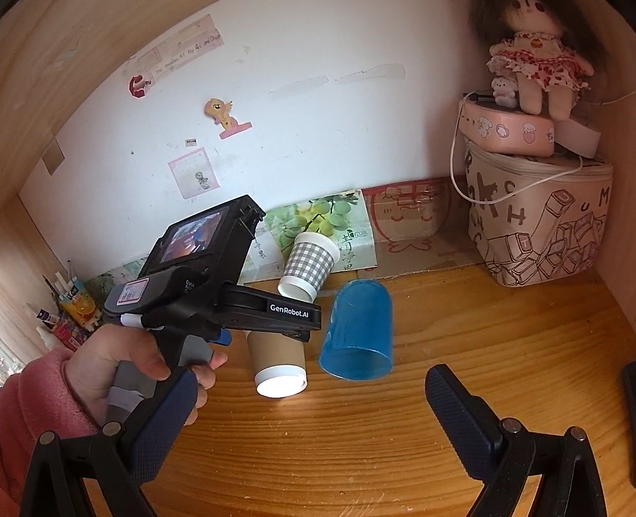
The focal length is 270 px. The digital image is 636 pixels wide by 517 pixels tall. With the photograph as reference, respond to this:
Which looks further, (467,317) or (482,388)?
(467,317)

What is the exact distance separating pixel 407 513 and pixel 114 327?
0.261 meters

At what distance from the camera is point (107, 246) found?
0.476m

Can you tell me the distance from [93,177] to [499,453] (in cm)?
61.9

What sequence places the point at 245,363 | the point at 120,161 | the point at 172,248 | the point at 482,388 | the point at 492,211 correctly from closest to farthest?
the point at 172,248, the point at 482,388, the point at 492,211, the point at 245,363, the point at 120,161

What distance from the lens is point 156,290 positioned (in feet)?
0.407

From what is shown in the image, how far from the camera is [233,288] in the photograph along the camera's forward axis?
163 millimetres

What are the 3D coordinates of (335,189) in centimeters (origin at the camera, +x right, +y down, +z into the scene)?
(2.6, -10.1, 39.0)

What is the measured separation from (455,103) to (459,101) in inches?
0.84

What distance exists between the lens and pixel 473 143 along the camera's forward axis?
0.895 feet

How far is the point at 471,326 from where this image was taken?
0.272m

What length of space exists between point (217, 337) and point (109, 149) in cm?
43.5

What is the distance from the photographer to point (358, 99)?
1.017 feet

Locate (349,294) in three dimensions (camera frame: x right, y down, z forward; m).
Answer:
(0.034, 0.039, 0.297)

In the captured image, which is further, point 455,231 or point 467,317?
point 455,231

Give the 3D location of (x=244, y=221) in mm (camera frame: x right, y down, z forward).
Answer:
(-55, -29, 201)

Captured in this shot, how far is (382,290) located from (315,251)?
4.61 inches

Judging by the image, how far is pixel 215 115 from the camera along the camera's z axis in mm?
327

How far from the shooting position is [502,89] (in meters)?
0.218

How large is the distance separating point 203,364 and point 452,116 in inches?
15.74

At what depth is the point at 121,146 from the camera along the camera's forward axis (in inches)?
13.66

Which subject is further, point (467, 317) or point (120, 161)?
point (120, 161)

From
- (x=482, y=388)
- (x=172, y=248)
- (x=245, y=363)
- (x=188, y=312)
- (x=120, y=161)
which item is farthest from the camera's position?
(x=120, y=161)
